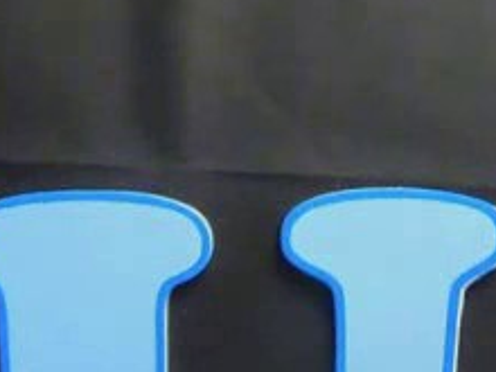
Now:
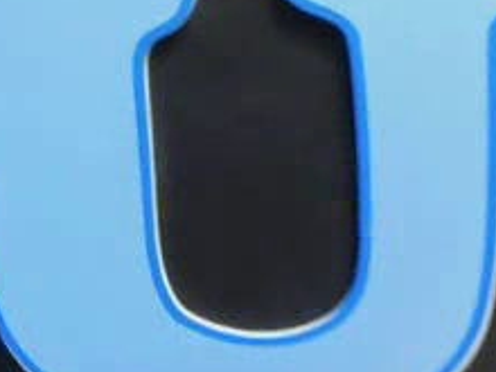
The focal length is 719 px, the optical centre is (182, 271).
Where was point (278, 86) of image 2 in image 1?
[274, 322]
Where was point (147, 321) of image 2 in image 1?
out of view
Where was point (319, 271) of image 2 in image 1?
out of view
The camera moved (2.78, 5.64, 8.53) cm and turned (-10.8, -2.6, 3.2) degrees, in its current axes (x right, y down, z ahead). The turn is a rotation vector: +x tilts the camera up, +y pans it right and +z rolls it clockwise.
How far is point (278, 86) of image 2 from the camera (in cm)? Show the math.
Match in image 1: (274, 322)
Lens distortion: too large to triangulate
Estimated depth: about 34.7 cm
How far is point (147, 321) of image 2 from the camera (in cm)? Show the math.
Match in image 1: out of view, so can't triangulate
Estimated depth: about 39.6 cm
